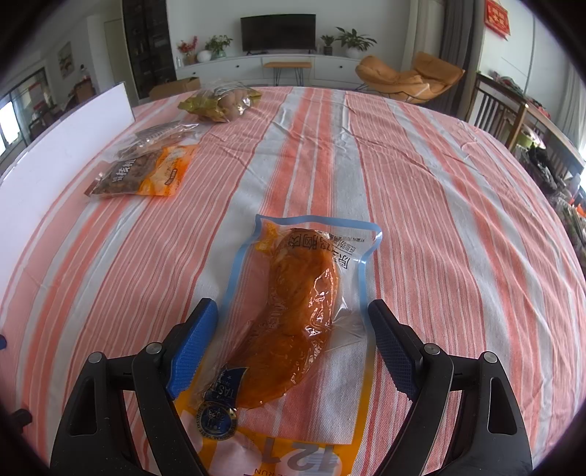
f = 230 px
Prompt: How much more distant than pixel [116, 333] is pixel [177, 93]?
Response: 1872 millimeters

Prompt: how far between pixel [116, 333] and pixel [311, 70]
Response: 2743 millimeters

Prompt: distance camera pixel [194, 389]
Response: 90 millimeters

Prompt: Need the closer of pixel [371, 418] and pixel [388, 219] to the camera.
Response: pixel [371, 418]

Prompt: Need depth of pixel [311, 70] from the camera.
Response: 1968 millimeters

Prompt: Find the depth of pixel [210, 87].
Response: 248 millimeters

